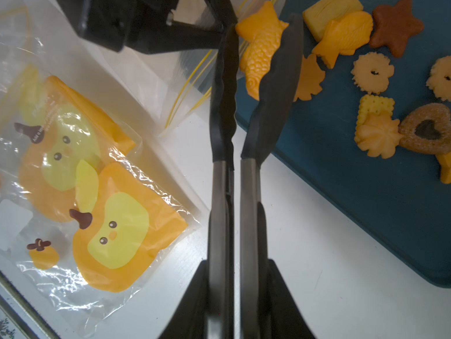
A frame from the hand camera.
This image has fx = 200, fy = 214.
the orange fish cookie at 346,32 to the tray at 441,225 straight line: 22 cm.
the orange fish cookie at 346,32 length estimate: 6 cm.
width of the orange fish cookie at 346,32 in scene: 4 cm.
